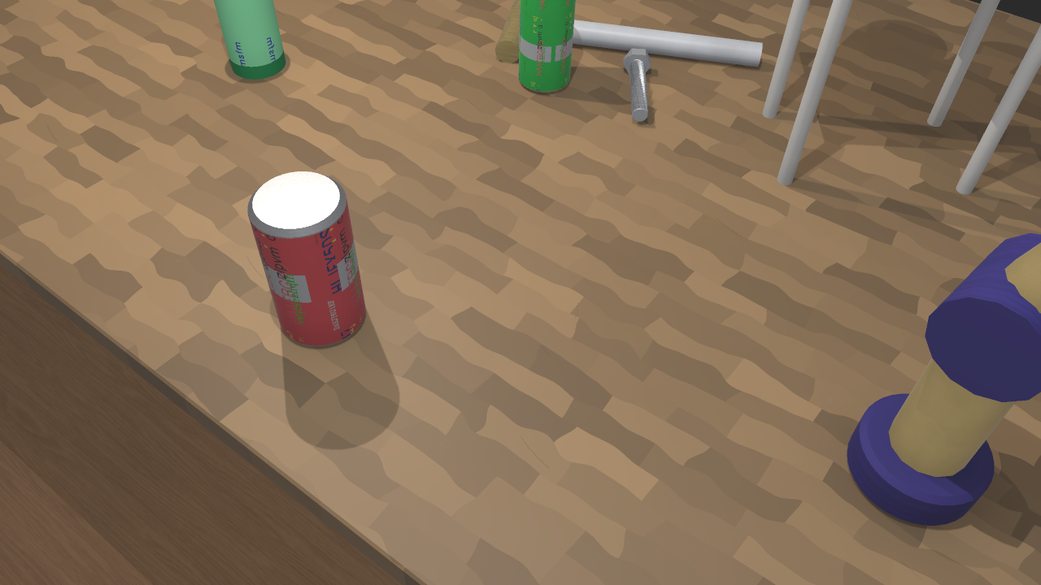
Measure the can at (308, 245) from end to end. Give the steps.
True span ≈ 13.1 cm
Edge pixels: (287, 173), (337, 342)
Span in the image = √((337 - 287)² + (342 - 173)²) = 176 px
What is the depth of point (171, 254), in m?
0.710
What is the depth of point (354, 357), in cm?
64.2
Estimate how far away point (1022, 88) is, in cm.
69.6
